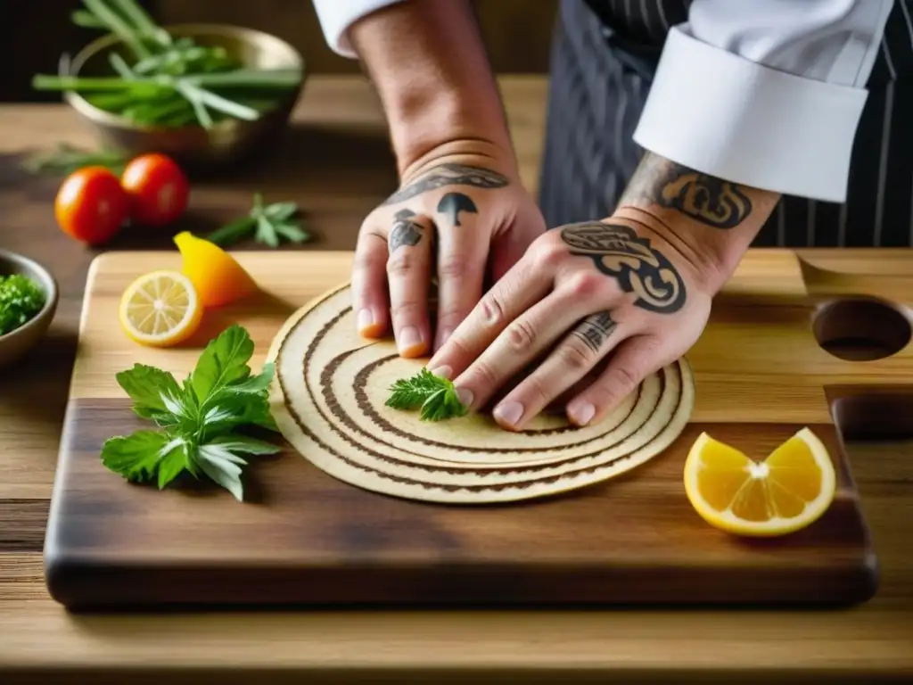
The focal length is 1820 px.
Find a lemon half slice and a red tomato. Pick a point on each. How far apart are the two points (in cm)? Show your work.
Lemon half slice: pixel (760, 486), depth ≈ 88.7 cm
Red tomato: pixel (91, 204), depth ≈ 114.2 cm
Difference in the image plane ≈ 40.7 cm
Depth difference = 114.2 - 88.7 = 25.5 cm
Straight-line distance = √(difference in the image plane² + depth difference²) = √(40.7² + 25.5²) = 48.0 cm
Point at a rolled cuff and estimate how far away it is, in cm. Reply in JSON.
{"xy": [751, 121], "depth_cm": 100.3}
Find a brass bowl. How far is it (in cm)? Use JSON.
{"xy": [193, 137], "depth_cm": 121.1}
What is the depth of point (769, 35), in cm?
98.5
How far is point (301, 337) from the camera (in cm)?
101.5
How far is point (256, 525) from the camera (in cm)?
89.0
